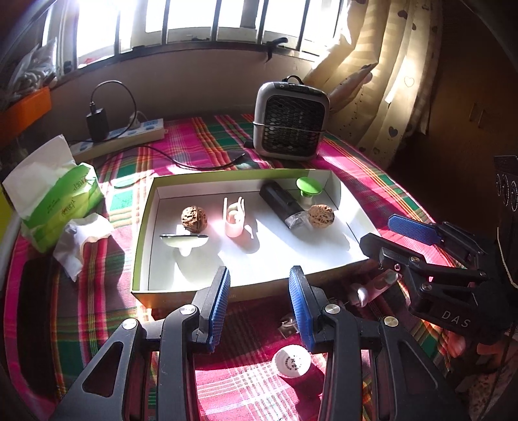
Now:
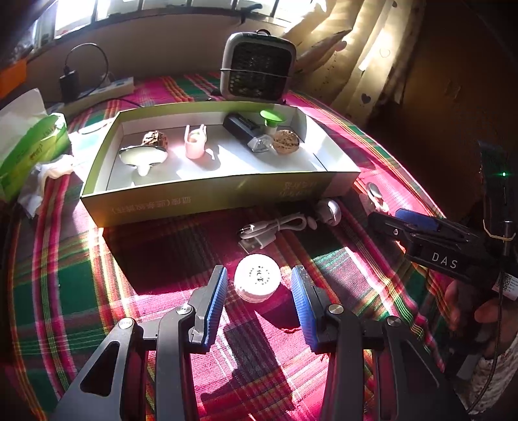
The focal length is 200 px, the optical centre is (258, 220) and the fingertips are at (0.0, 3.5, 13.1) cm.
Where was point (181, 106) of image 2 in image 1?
[217, 174]
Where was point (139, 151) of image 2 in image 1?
[181, 239]
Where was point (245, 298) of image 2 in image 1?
[280, 375]
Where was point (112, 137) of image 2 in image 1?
[149, 209]
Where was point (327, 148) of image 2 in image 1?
[360, 220]
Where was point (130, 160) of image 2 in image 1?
[173, 244]
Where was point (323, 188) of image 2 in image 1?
[355, 271]
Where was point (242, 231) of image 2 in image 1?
[282, 321]
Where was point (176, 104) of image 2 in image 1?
[211, 171]
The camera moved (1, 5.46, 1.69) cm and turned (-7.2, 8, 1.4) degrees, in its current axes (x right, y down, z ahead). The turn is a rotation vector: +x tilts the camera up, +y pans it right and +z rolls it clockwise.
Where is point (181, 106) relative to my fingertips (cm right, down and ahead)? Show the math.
Same point in image 1: (217, 174)
Lens distortion: too large to triangulate
Depth by eye ≈ 19.6 cm
Right of the camera ≈ -9.1 cm
Down from the camera ≈ -13.5 cm
From the fingertips = (right, down, depth) - fingertips = (-9.1, -13.5, 19.6) - (0.0, 3.5, 13.1) = (-9.1, -17.0, 6.5) cm
Between the fingers? no
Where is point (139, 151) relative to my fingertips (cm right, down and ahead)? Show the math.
Same point in image 1: (181, 239)
Lens distortion: too large to triangulate
Depth by eye ≈ 13.3 cm
Right of the camera ≈ -9.6 cm
Down from the camera ≈ -5.6 cm
From the fingertips = (right, down, depth) - fingertips = (-9.6, -5.6, 13.3) - (0.0, 3.5, 13.1) = (-9.6, -9.1, 0.2) cm
Between the fingers? no
